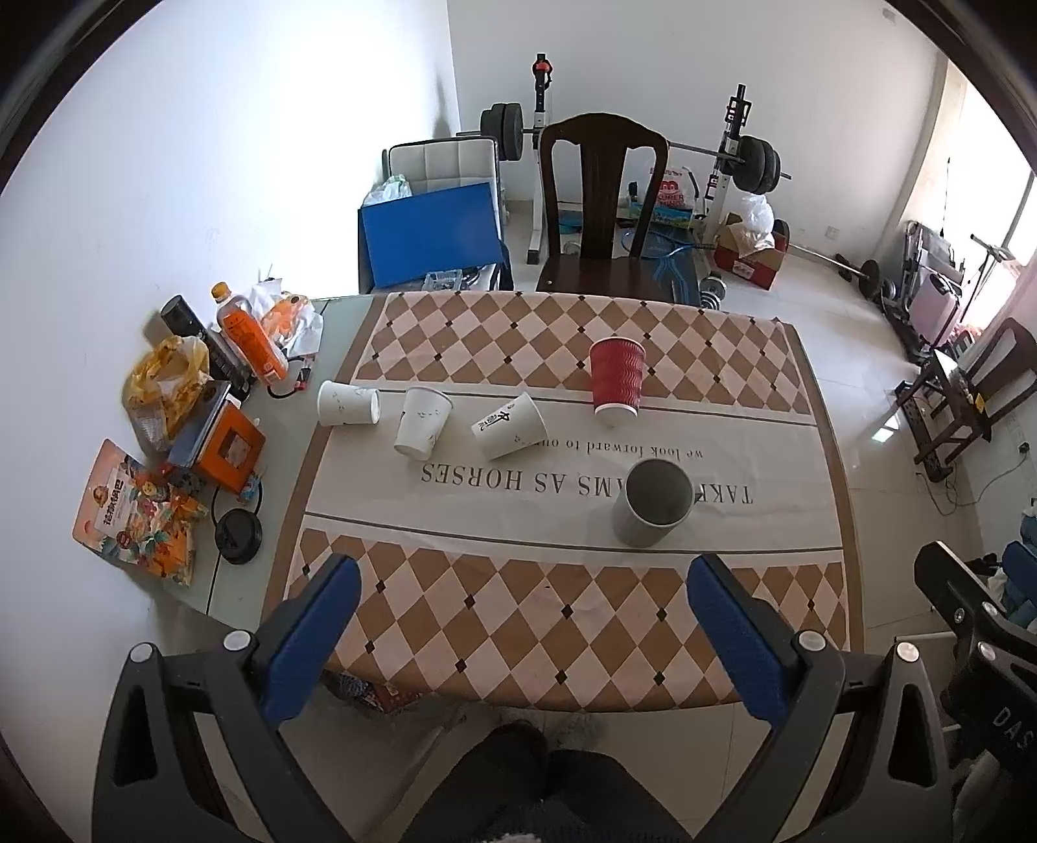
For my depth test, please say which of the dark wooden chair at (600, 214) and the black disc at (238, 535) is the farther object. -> The dark wooden chair
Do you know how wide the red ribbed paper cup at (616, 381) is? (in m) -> About 0.078 m
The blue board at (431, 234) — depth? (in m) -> About 1.175 m
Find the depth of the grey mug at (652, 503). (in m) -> About 0.492 m
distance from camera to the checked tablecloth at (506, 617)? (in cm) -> About 45.9 cm
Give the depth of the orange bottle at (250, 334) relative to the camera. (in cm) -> About 55.7 cm
